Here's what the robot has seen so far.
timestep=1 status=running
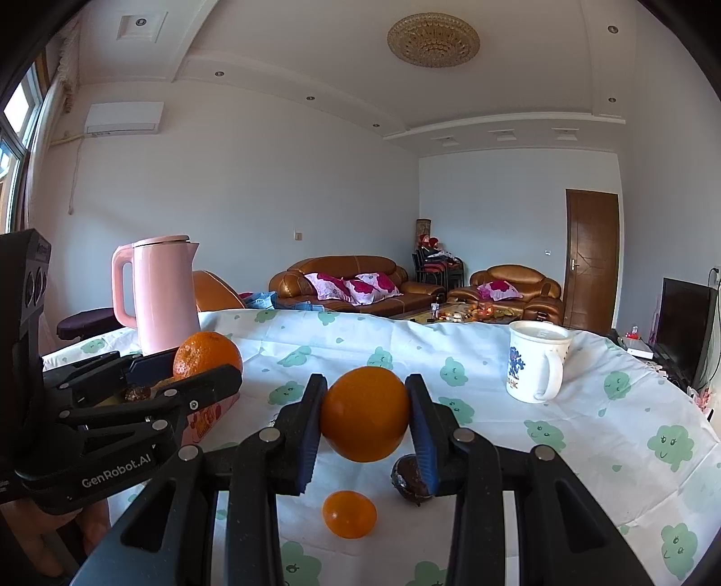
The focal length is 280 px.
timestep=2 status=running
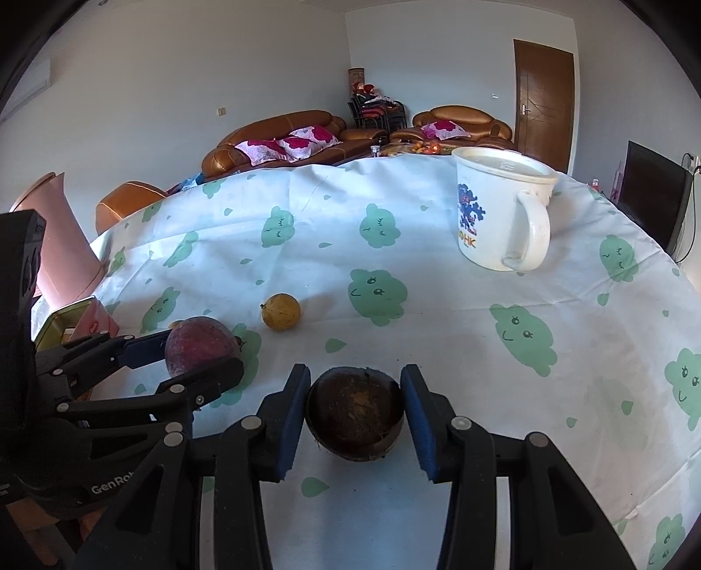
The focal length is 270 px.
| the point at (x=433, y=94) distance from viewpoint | 2.93 m |
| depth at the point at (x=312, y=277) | 0.23 m |
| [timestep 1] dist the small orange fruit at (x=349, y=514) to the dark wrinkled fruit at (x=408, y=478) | 0.06 m |
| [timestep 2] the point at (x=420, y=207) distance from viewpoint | 0.29 m |
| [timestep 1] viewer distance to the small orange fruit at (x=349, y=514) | 0.14 m |
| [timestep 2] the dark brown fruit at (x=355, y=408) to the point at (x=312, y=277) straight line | 0.15 m |
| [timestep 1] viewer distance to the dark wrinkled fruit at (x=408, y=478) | 0.18 m |
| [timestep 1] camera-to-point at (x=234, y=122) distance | 2.17 m |
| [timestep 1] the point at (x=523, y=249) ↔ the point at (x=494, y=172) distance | 1.33 m |
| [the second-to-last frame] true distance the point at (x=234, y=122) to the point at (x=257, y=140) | 0.35 m |
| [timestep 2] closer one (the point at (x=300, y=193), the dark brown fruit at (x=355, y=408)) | the dark brown fruit at (x=355, y=408) |
